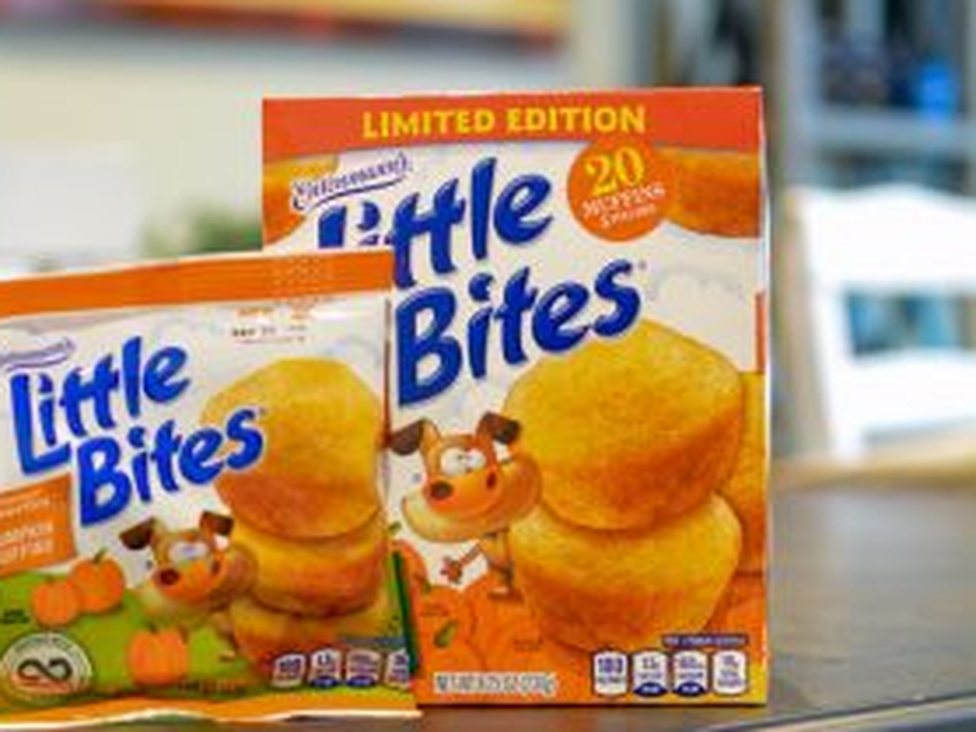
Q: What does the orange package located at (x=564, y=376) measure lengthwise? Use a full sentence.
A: Lengthwise, the orange package located at (x=564, y=376) comes in at around 0.19 m.
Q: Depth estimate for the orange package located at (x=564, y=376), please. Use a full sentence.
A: The depth of the orange package located at (x=564, y=376) is 1.27 m.
